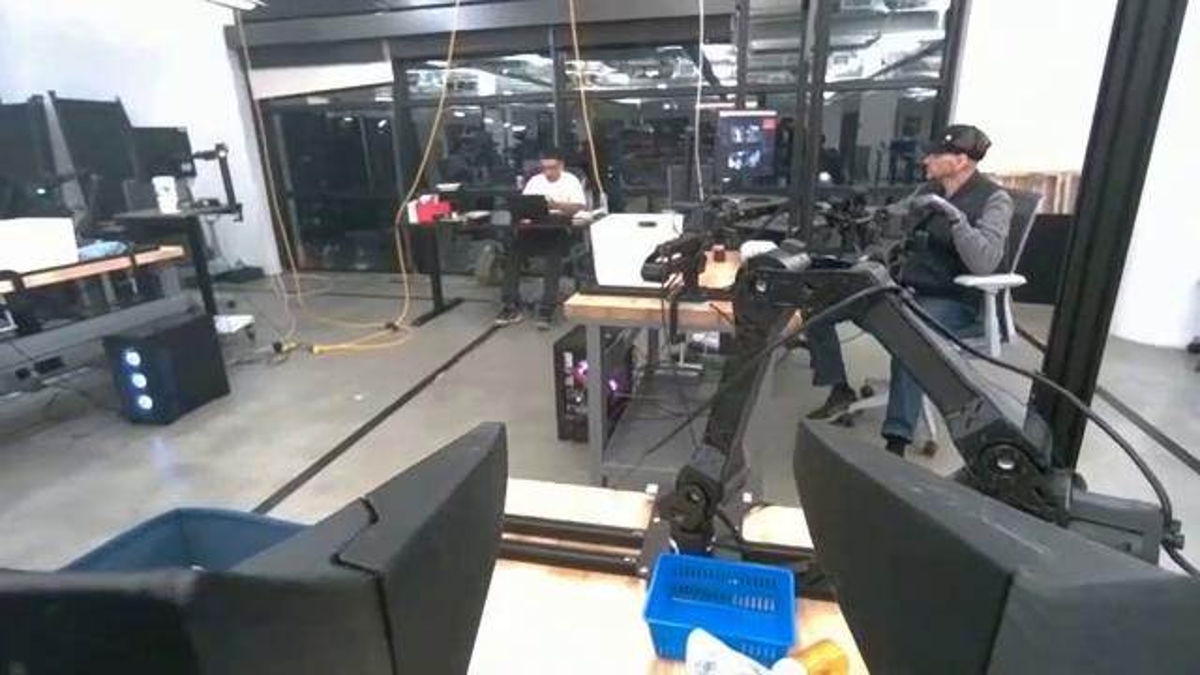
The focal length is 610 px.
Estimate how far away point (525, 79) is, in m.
4.58
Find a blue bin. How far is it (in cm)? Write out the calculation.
Location: (732, 599)
Opposite edges: (648, 605), (796, 614)
Size in pixels = √((796 − 648)² + (614 − 605)²) = 148 px
True size ≈ 15.7 cm
Depth = focal length × true size ÷ size in pixels = 610 × 15.7 ÷ 148 = 64.7 cm
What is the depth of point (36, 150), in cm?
334.9
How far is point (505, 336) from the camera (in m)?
4.35
